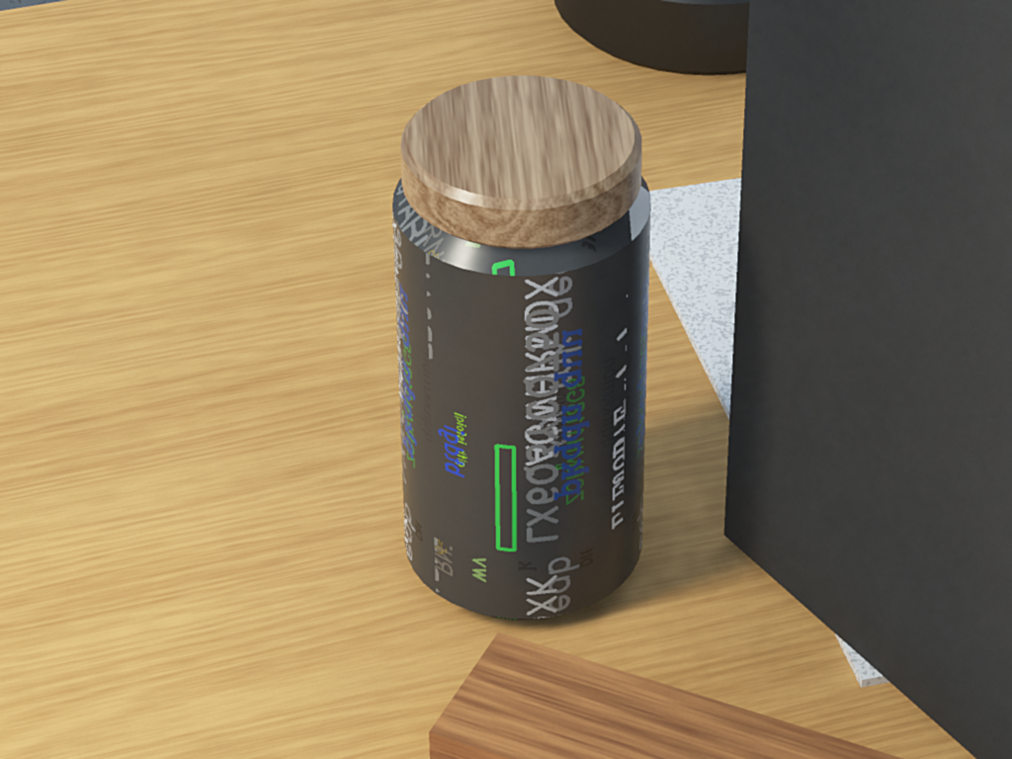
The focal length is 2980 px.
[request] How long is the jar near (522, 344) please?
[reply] about 149 mm
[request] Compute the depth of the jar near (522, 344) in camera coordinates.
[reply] about 756 mm
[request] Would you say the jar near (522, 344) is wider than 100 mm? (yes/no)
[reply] no
